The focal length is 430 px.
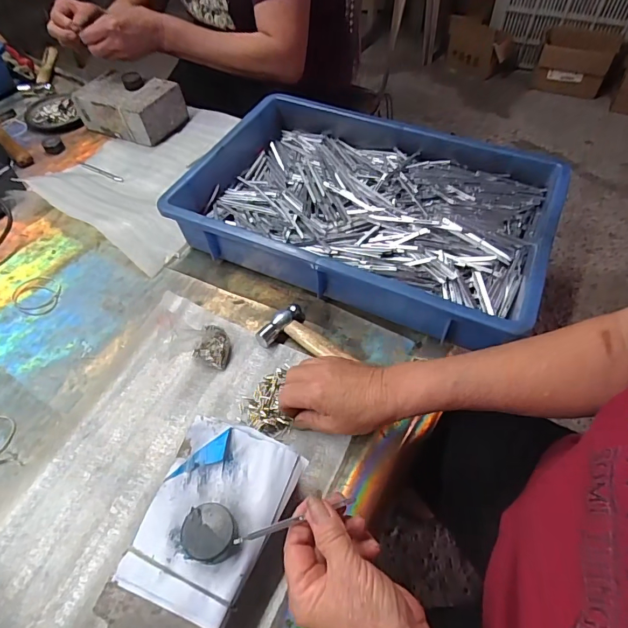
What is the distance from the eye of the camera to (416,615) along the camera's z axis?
0.272 m

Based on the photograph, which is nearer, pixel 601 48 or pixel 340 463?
pixel 340 463

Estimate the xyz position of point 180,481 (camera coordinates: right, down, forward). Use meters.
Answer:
(-0.109, 0.137, 0.349)

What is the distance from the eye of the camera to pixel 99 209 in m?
0.557

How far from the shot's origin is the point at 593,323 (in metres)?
0.341

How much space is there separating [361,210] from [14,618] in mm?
506

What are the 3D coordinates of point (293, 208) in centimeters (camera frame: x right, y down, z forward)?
(-2.6, -13.4, 54.3)

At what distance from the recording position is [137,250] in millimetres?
542

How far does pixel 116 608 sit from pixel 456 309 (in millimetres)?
361

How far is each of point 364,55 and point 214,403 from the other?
1.713 m

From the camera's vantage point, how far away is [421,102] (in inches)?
61.70

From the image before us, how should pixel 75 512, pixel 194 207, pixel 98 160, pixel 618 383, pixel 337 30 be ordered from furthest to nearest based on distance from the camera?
pixel 337 30 > pixel 98 160 > pixel 194 207 > pixel 75 512 > pixel 618 383

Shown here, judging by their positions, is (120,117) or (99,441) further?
(120,117)

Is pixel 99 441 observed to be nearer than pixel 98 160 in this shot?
Yes

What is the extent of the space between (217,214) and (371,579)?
0.450 m

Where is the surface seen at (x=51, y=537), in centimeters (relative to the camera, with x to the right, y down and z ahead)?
(-21.7, 18.5, 35.5)

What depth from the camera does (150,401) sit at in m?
0.437

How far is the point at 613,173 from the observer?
1.350 meters

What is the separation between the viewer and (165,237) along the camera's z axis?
1.844ft

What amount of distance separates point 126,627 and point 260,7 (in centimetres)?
79.7

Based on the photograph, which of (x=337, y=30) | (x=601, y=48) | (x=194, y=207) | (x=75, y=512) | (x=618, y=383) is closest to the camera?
(x=618, y=383)

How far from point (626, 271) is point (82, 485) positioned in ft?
4.262

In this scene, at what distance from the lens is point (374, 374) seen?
38.4cm
